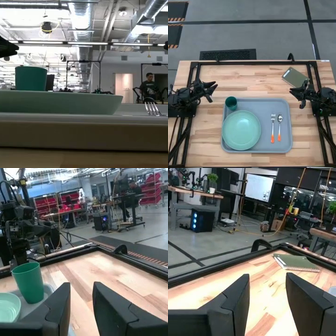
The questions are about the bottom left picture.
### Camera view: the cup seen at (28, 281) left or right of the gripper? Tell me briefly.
It's left for the cup seen at (28, 281).

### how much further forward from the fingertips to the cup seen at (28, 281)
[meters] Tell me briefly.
About 0.309 metres along the axis.

